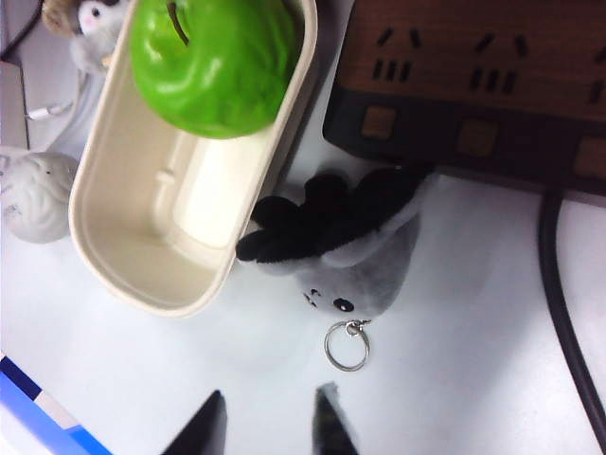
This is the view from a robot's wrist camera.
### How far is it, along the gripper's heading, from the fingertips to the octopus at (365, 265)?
That'd be 77 mm.

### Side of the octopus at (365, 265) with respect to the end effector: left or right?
Right, that's it.

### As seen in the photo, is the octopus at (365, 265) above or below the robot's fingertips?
In the photo, the octopus at (365, 265) is above the robot's fingertips.

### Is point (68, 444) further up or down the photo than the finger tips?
In the photo, point (68, 444) appears further down.

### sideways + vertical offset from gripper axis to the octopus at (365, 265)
It's 30 mm right and 22 mm down.

